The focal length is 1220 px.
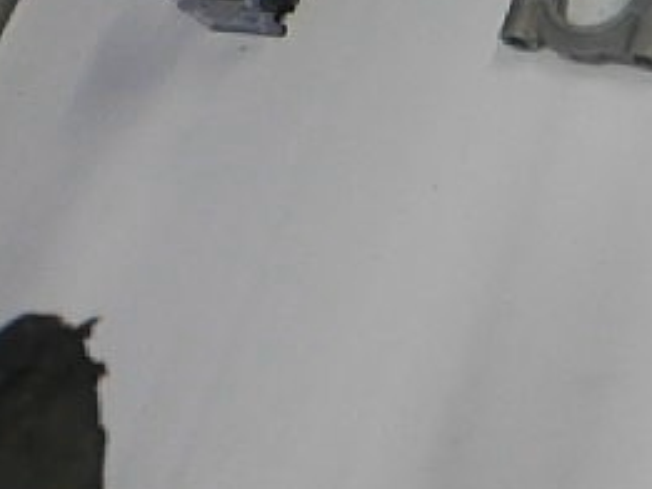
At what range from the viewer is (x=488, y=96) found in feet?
1.173

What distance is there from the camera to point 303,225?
0.376m

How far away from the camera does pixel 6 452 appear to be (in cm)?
9.5

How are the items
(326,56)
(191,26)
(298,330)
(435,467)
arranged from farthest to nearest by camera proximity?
(191,26), (326,56), (298,330), (435,467)

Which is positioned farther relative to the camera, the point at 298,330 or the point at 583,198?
the point at 298,330

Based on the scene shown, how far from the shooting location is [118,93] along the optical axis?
1.435 feet

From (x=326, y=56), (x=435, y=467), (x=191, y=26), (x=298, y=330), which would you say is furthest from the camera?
(x=191, y=26)

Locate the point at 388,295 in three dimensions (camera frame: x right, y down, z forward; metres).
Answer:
(0.018, 0.015, 0.352)

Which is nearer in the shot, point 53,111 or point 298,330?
point 298,330

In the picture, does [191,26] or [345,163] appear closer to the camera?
[345,163]

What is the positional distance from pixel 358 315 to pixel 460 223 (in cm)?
3.9

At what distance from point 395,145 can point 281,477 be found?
0.330 ft

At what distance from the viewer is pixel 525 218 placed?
33.7 cm

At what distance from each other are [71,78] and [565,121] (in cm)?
19.6

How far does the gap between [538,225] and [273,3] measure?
12.5 cm

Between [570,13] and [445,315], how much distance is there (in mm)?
96

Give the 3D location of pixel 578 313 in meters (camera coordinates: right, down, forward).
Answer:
(0.066, 0.018, 0.320)

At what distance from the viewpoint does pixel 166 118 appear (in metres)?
0.421

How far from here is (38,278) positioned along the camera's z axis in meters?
0.424

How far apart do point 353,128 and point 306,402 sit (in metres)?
0.085

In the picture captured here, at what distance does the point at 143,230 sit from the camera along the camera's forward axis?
40.8cm

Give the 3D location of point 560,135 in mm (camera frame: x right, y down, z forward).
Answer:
(66, -30, 341)

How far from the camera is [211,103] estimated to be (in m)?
0.413
